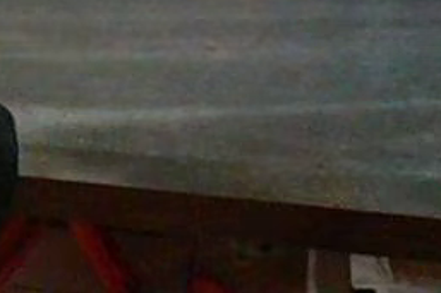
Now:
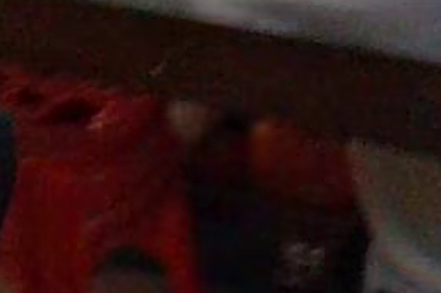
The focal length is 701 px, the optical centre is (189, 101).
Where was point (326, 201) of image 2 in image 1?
hidden
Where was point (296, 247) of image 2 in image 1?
hidden
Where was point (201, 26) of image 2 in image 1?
out of view
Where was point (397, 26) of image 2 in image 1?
[324, 166]
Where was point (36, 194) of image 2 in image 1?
out of view
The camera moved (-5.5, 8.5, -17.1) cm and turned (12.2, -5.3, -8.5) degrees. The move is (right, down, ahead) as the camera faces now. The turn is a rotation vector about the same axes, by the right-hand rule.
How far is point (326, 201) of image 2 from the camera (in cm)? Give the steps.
Match in image 1: hidden, so can't triangulate
Estimated depth ≈ 90.7 cm
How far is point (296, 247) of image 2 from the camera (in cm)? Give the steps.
Match in image 1: hidden, so can't triangulate
Estimated depth ≈ 96.4 cm
